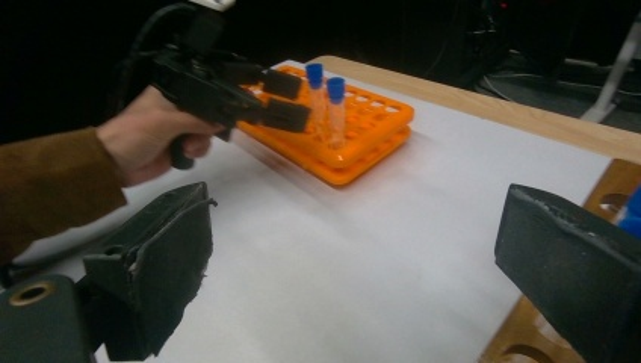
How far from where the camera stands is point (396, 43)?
1.553m

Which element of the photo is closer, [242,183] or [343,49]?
[242,183]

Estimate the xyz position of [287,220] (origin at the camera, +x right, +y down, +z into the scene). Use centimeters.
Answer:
(-3.1, 3.8, 32.4)

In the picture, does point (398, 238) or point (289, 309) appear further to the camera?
point (398, 238)

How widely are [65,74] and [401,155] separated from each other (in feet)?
2.433

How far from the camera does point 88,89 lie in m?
0.745

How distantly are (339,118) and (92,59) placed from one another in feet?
2.312

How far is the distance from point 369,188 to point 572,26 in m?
1.476

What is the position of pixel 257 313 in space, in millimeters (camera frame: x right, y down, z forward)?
(-48, 102, 252)

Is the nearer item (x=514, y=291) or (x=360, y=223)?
(x=514, y=291)

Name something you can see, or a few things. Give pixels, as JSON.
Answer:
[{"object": "blue cap", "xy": [631, 212]}]

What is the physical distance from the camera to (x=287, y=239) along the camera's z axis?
0.305m

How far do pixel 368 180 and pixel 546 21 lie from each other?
167.0 centimetres

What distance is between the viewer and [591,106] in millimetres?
1493

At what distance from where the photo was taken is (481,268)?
257mm

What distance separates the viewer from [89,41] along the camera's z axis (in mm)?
704

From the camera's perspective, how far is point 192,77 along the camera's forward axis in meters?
0.250

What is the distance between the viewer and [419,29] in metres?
1.478
